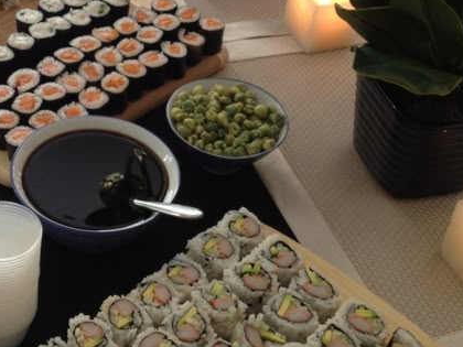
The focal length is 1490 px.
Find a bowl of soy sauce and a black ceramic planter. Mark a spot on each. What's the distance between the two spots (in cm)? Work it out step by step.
Bowl of soy sauce: pixel (86, 175), depth: about 136.6 cm
Black ceramic planter: pixel (426, 143), depth: about 140.7 cm
Difference across the image: about 32.0 cm
Depth difference = 140.7 - 136.6 = 4.1 cm
Straight-line distance = sqrt(difference across the image^2 + depth difference^2) = sqrt(32.0^2 + 4.1^2) = 32.3 cm
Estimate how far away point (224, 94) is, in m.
1.48
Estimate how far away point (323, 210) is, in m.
1.45
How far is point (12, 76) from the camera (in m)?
1.49
